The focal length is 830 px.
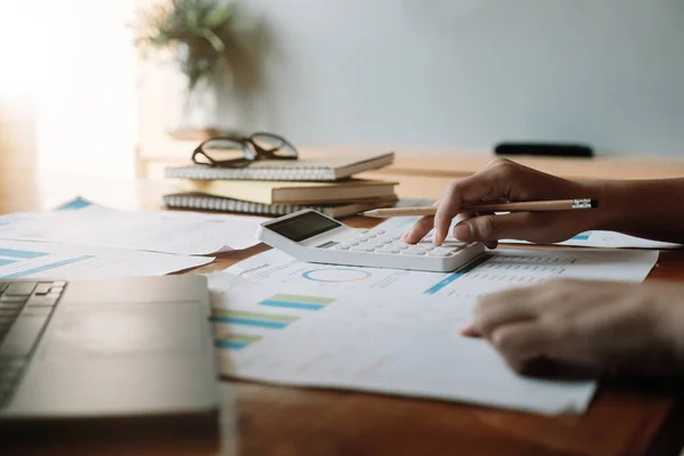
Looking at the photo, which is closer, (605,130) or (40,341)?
(40,341)

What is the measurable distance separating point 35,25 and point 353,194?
95.3 inches

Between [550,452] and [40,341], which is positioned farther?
[40,341]

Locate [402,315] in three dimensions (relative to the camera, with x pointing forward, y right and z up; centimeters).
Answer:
(64, 5, -7)

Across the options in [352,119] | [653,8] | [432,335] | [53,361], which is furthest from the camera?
[352,119]

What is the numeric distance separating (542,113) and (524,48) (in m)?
0.21

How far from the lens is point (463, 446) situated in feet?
1.36

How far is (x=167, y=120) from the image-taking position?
10.7 ft

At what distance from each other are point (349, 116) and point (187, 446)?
259 centimetres

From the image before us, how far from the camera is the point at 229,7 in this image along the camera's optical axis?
9.87 feet

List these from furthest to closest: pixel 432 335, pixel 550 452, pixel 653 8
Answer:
pixel 653 8, pixel 432 335, pixel 550 452

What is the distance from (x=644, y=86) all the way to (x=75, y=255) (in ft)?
6.63

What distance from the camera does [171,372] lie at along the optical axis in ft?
1.51

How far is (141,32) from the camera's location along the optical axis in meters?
3.05

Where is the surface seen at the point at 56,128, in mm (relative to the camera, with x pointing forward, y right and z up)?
(3354, -1158, 404)

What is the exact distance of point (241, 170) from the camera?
1308 millimetres

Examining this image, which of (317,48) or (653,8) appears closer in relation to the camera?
(653,8)

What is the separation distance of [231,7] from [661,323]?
2731 millimetres

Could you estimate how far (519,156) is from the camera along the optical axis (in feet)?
8.29

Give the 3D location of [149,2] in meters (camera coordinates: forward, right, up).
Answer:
(3.16, -0.73, 0.86)

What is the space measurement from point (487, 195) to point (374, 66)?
1.99m

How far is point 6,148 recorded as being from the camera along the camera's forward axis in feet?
11.0

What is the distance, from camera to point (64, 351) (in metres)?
0.50
